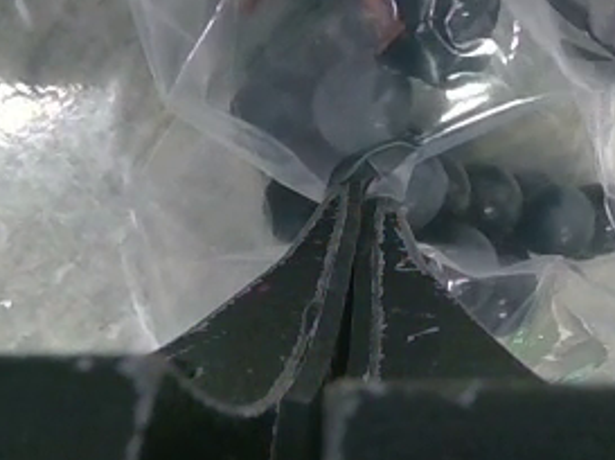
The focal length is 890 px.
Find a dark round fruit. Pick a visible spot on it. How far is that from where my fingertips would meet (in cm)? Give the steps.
Where the fingertips would meet: pixel (367, 212), depth ≈ 14.9 cm
Dark round fruit: pixel (557, 219), depth ≈ 21.9 cm
Ahead = object depth - fingertip depth = 21.9 - 14.9 = 7.0 cm
Right of the fingertips ≈ 4.4 cm
Down from the fingertips ≈ 1.0 cm
Distance = √(ahead² + right² + down²) = √(7.0² + 4.4² + 1.0²) = 8.3 cm
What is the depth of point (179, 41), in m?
0.190
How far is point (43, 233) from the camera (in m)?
0.195
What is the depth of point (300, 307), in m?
0.094
